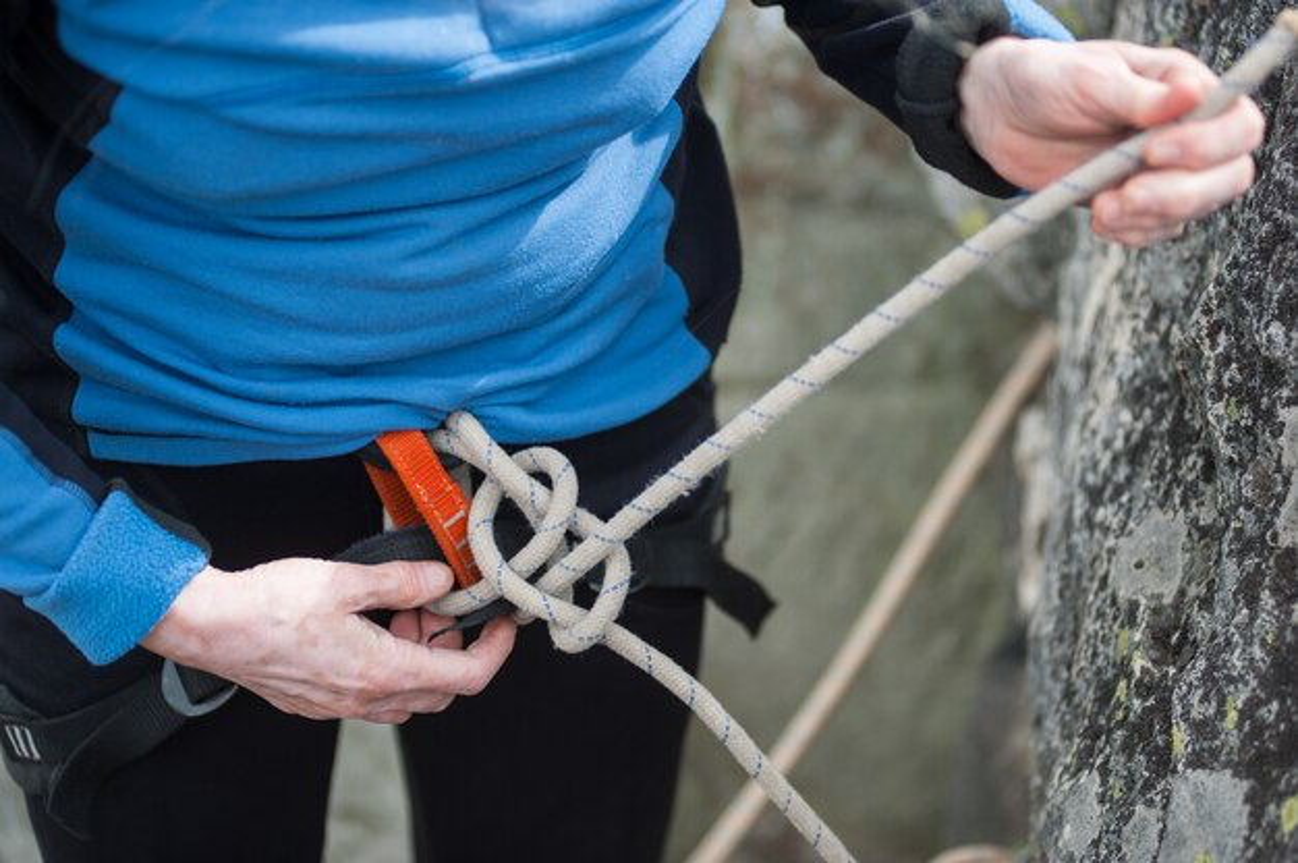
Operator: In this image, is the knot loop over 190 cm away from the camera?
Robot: No.
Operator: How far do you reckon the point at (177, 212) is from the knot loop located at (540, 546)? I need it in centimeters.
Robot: Approximately 19.1 cm.
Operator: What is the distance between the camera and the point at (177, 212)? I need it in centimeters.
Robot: Approximately 95.2 cm.
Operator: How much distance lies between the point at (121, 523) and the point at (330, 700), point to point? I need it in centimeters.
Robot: Approximately 10.7 cm.
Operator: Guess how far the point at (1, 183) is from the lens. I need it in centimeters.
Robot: Approximately 94.6 cm.
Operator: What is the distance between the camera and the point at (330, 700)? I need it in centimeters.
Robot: Approximately 99.0 cm.
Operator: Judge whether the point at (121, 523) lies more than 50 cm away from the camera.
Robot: Yes.
